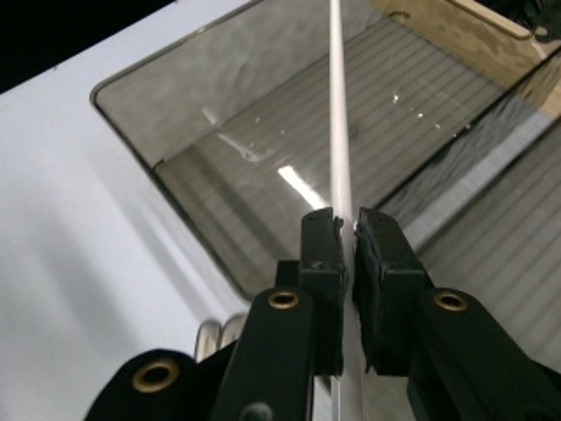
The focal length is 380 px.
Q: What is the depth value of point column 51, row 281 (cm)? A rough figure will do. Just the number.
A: 25
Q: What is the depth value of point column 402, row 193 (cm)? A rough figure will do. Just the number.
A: 17
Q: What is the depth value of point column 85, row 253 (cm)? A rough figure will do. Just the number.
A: 25
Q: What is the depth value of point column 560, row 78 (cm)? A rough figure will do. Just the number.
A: 24
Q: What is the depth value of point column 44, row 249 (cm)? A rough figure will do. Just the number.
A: 26
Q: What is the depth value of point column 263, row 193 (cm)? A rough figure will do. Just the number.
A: 26
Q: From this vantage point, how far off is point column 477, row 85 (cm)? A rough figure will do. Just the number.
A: 28
